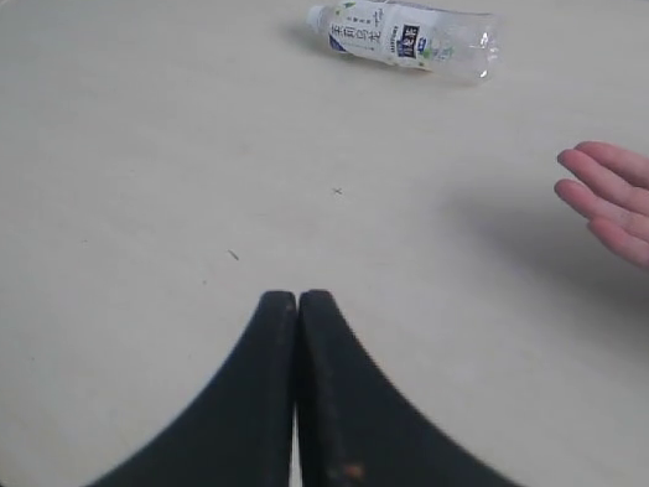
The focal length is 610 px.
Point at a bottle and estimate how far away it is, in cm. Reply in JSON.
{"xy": [390, 31], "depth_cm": 59.2}
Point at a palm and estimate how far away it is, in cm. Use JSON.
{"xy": [635, 198], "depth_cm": 36.3}
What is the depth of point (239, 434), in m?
0.071
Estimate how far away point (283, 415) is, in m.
0.077
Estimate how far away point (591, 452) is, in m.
0.353
